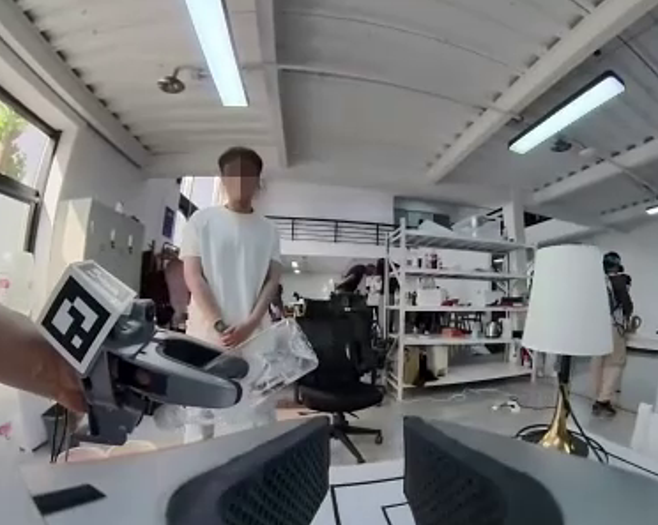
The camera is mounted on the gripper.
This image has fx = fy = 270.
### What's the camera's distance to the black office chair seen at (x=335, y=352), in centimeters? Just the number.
206.8

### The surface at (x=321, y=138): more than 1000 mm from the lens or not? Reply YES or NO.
YES.

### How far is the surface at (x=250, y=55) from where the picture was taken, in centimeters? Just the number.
182.8

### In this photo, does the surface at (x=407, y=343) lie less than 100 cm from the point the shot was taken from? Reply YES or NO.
NO.

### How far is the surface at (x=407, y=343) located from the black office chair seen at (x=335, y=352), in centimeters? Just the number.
101.5

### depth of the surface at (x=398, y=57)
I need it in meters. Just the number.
1.765

